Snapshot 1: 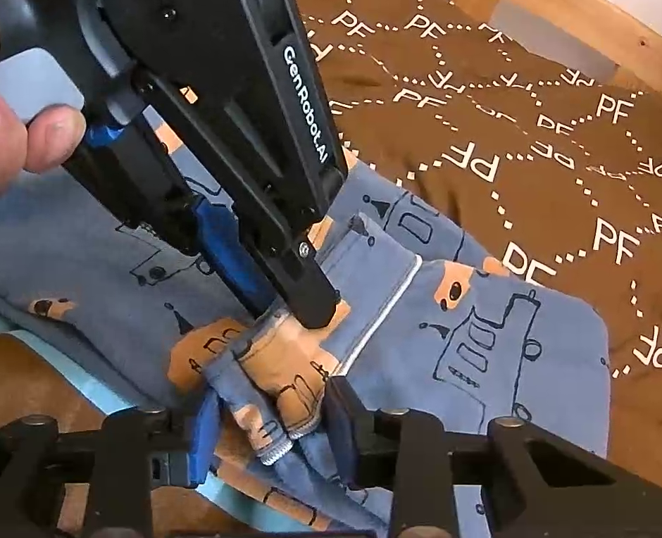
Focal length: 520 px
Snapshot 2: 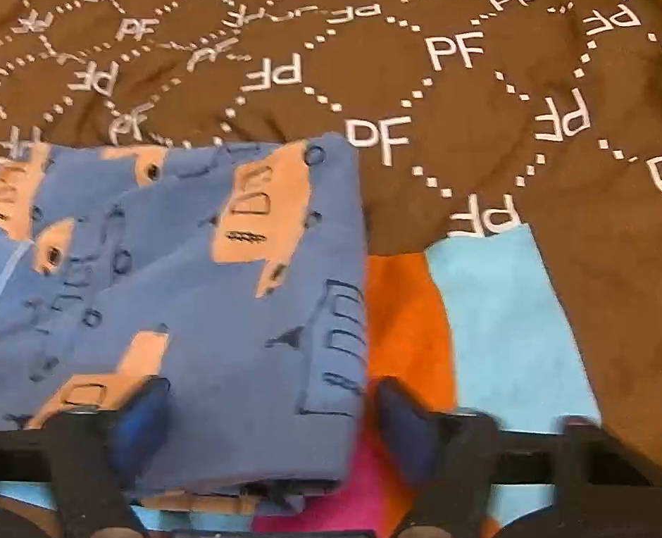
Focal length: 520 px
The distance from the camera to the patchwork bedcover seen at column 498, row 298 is 0.188 metres.
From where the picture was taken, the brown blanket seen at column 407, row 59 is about 0.265 metres away.
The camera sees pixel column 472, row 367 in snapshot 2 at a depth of 0.165 metres.
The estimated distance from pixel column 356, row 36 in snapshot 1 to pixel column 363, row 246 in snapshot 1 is 0.272 metres.
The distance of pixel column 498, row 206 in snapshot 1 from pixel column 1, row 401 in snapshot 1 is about 0.254 metres.
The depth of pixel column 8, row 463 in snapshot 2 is 0.068 metres.
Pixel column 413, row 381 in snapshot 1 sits 0.188 metres from the camera.
